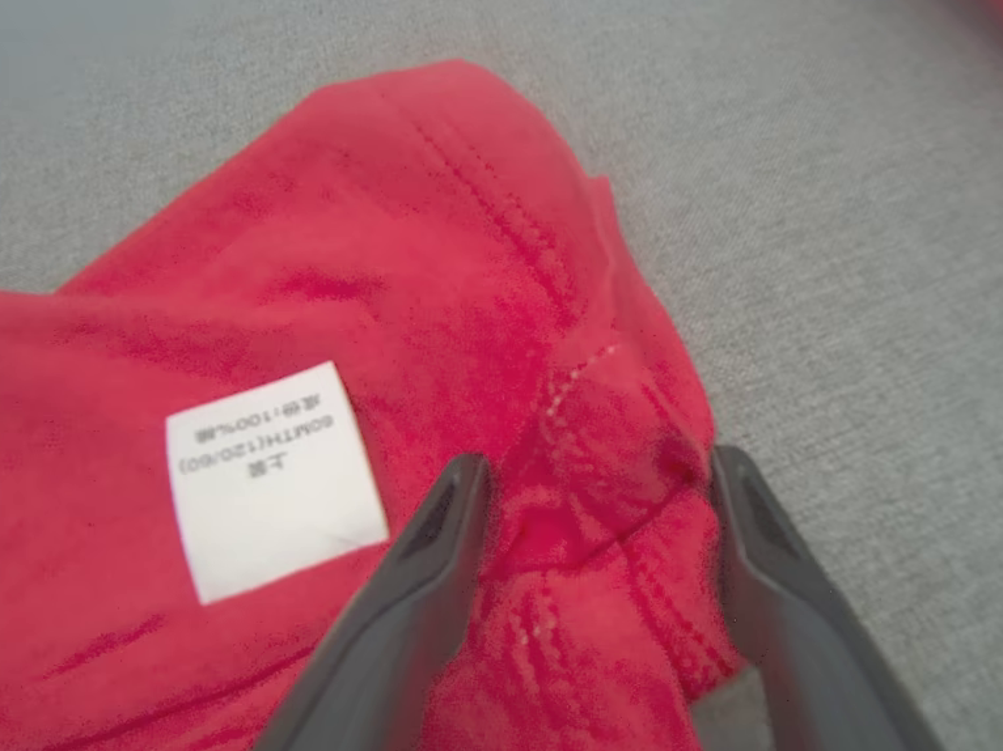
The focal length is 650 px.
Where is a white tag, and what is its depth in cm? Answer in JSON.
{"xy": [274, 476], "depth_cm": 9.6}
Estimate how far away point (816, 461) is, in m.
0.10
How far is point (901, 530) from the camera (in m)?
0.09
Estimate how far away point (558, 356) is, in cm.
10.0
